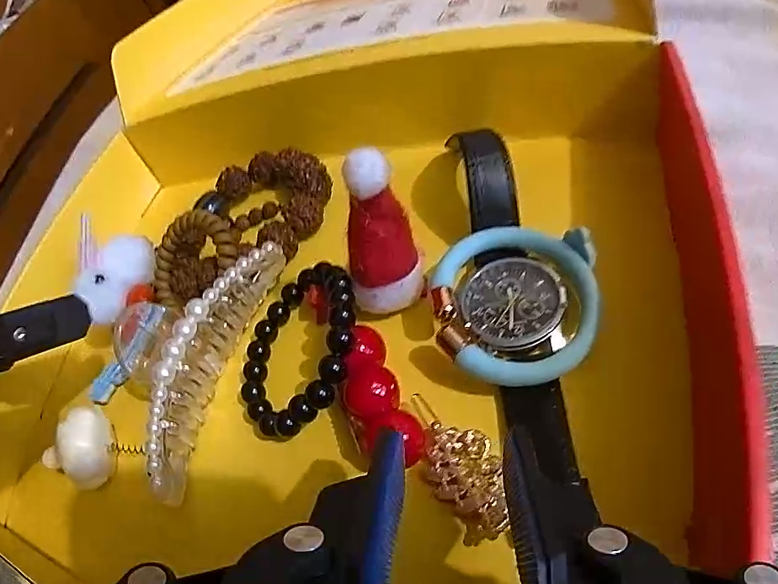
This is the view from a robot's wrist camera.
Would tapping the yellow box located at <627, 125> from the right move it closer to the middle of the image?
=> Yes
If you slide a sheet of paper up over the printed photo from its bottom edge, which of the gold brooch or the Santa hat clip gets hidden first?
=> The gold brooch
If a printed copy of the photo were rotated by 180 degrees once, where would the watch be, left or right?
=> Left
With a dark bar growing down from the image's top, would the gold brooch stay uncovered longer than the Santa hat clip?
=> Yes
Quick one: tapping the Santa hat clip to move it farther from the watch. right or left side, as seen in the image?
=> Right
